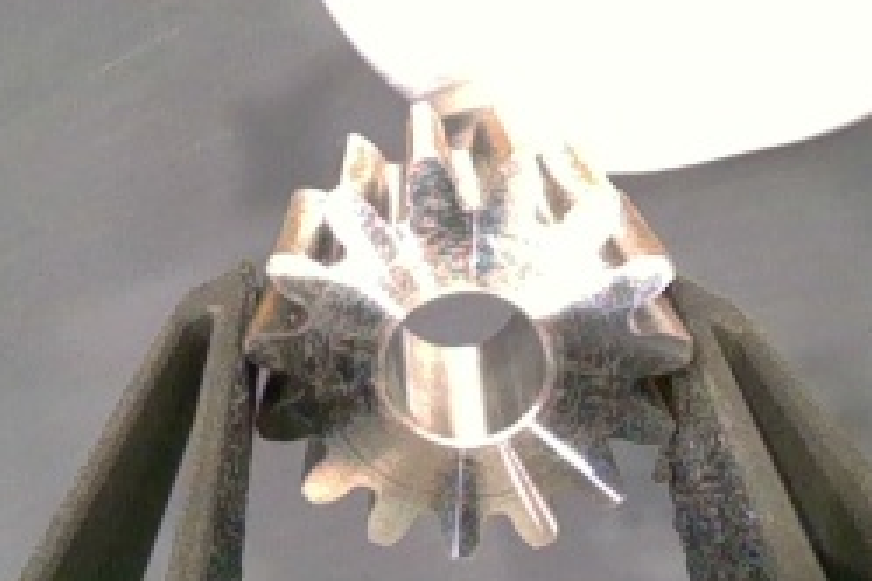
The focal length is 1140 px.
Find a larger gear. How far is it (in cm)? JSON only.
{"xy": [453, 414], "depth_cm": 11.3}
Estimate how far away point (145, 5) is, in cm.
23.0
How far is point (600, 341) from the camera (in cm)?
10.7
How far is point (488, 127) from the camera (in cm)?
11.8
